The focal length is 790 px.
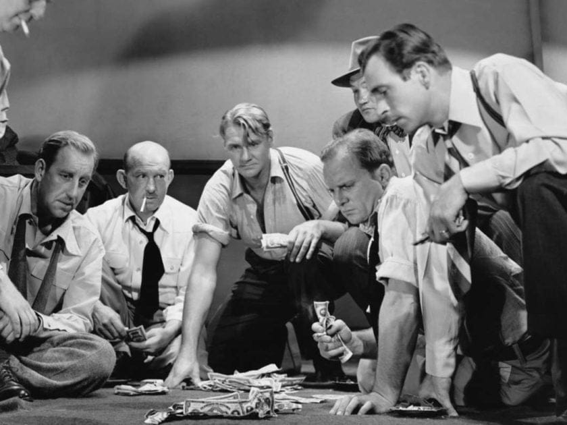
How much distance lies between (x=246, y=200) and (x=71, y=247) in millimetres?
794

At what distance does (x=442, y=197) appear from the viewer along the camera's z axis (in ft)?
5.93

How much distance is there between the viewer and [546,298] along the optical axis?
5.41ft

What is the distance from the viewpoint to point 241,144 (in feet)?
10.4

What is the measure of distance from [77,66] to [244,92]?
100cm

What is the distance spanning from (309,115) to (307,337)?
1.44 meters

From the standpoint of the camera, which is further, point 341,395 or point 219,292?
point 219,292

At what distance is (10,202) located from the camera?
9.40ft

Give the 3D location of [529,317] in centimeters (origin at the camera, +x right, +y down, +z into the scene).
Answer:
(53, 23, 167)

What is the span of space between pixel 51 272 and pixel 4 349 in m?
0.32

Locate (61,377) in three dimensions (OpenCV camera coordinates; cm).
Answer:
(-72, 53, 256)

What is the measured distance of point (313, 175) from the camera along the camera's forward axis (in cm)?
337

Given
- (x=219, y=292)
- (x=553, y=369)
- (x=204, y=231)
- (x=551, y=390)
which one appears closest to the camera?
(x=553, y=369)

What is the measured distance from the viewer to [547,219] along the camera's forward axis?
167 cm

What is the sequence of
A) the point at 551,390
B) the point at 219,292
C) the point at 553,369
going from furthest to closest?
the point at 219,292 > the point at 551,390 > the point at 553,369

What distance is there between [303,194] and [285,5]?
1593 mm

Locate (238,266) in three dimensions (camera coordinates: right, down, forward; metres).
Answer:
(-0.25, 0.30, 4.36)

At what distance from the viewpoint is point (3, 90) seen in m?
2.24

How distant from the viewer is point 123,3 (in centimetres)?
461

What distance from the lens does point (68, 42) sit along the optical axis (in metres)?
4.62

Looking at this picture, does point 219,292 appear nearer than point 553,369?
No

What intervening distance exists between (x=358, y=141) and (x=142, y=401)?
42.4 inches

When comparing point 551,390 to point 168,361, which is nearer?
point 551,390
